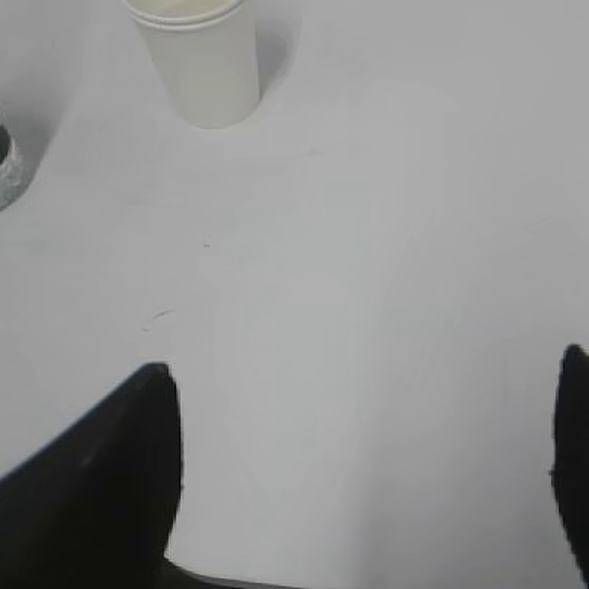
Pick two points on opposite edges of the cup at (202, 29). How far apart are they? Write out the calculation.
Real size ~ 6.2 cm
Edges: (151, 55), (251, 5)
Apparent size = sqrt((251 - 151)**2 + (55 - 5)**2) = 112 px
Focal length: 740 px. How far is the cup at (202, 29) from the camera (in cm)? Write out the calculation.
Depth = focal length * real size / apparent size = 740 * 6.2 / 112 = 41.0 cm
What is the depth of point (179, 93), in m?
0.420
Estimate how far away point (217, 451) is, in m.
0.337
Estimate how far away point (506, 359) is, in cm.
35.9
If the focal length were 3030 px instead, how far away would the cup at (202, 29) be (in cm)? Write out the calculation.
Depth = focal length * real size / apparent size = 3030 * 6.2 / 112 = 167.7 cm
